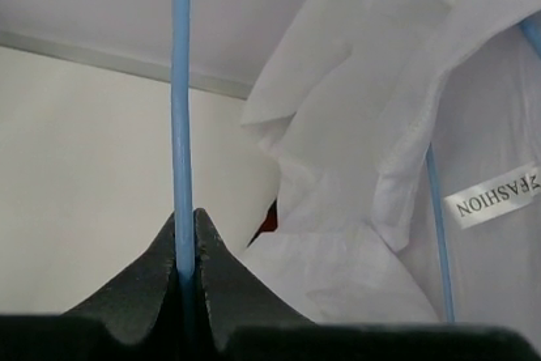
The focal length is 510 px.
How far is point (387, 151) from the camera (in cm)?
26.1
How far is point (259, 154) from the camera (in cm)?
64.3
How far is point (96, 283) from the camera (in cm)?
55.8
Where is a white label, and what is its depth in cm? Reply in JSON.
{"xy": [480, 203], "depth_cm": 21.4}
